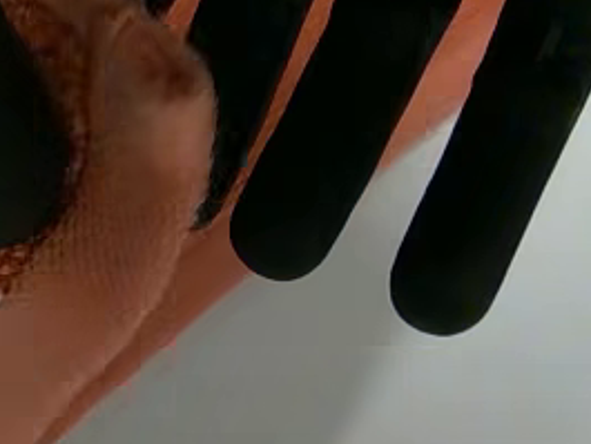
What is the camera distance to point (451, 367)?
211 millimetres

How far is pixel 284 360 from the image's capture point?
7.62 inches

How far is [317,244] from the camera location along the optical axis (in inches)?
5.18

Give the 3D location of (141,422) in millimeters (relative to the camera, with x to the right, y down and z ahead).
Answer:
(-31, 41, 175)

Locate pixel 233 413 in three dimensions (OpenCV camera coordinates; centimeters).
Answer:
(-1.3, 4.0, 18.3)

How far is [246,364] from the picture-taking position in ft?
0.619

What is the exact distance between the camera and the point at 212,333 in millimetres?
189

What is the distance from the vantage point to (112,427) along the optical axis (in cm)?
17.2

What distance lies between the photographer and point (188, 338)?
184mm

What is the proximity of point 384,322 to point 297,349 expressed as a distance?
2.3 cm

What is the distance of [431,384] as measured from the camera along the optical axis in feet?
0.678

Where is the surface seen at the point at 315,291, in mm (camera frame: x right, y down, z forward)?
(4, 16, 204)

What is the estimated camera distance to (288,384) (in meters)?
0.191
